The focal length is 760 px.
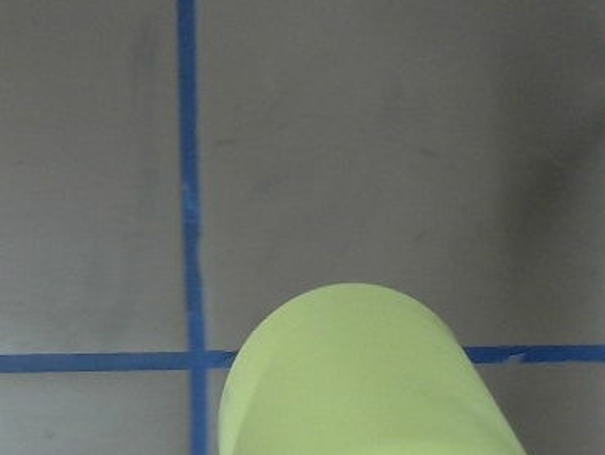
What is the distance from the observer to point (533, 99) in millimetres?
420

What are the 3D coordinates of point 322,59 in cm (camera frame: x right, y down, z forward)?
(1.1, -9.1, 41.8)

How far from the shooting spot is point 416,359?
15.2 centimetres

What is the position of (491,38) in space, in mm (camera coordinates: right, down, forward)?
(104, -104, 419)

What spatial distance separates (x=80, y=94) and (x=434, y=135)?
19.3 cm

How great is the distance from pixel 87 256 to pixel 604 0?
0.317 meters

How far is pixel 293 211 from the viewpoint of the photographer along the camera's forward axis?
42.0 centimetres

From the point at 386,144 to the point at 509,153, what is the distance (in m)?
0.069

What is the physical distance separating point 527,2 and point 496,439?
0.344 meters

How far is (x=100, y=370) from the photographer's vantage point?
0.420 metres

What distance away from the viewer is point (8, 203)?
0.417 meters

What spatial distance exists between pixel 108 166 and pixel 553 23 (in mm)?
256

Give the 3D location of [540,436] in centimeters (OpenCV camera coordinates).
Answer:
(13.6, 11.9, 42.6)

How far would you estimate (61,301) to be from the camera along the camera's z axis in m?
0.419

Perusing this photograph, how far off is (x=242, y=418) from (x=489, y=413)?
0.165 ft

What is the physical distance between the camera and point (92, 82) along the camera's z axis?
0.416 meters

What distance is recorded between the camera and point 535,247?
16.65 inches

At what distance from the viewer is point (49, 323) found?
41.9 centimetres
